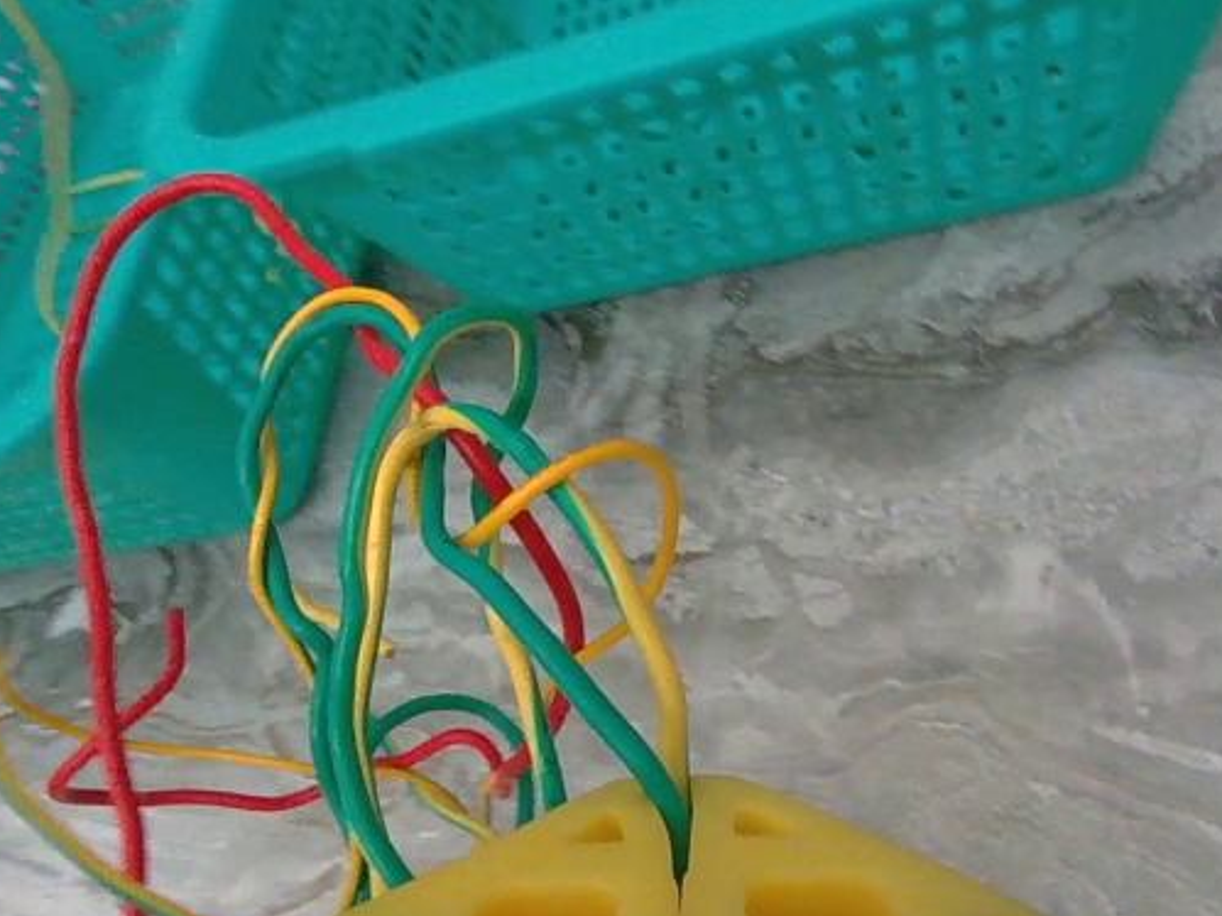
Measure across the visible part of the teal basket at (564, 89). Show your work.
Physical span ~ 23.2 cm
Edges: (170, 94), (1179, 94)
Span in the image = 1179 - 170 = 1009 px
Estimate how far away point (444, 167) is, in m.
0.211
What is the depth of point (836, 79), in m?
0.190
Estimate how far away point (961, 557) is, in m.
0.220
